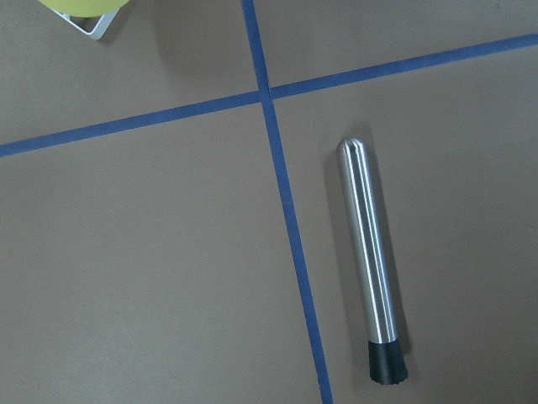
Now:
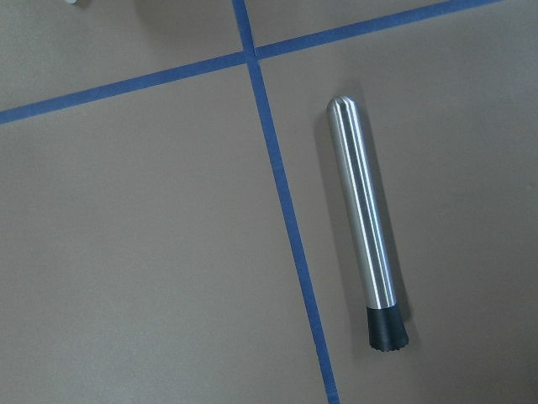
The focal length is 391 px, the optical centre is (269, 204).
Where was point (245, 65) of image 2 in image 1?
[260, 104]
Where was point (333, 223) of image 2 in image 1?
[338, 257]
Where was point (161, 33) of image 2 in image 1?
[181, 70]
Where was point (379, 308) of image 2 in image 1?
[380, 343]
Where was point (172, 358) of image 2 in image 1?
[179, 381]
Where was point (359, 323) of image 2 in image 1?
[360, 355]
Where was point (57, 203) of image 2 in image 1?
[75, 228]
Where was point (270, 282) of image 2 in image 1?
[275, 312]
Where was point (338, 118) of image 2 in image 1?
[347, 159]
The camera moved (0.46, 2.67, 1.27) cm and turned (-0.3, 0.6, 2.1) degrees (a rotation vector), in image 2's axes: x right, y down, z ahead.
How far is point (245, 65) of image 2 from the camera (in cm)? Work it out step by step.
Same point in image 1: (260, 104)
Lens distortion: small
Corrected for the turn = (260, 104) rotated by (0.3, -0.6, -2.1) degrees = (252, 102)
Disparity in y = 102 − 65 = 37 px
Pixels from centre = 102 − 204 = -102 px
Depth = (focal length × move down − pixels from centre × move ahead) / disparity = (391 × 2.67 − (-102) × 1.27) / 37 = (1043.97 − (-129.54)) / 37 = 1173.51 / 37 = 31.7 cm
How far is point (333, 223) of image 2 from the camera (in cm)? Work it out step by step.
Same point in image 1: (338, 257)
Lens distortion: small
Corrected for the turn = (338, 257) rotated by (0.3, -0.6, -2.1) degrees = (336, 252)
Disparity in y = 252 − 223 = 29 px
Pixels from centre = 252 − 204 = 48 px
Depth = (focal length × move down − pixels from centre × move ahead) / disparity = (391 × 2.67 − 48 × 1.27) / 29 = (1043.97 − 60.96) / 29 = 983.01 / 29 = 33.9 cm
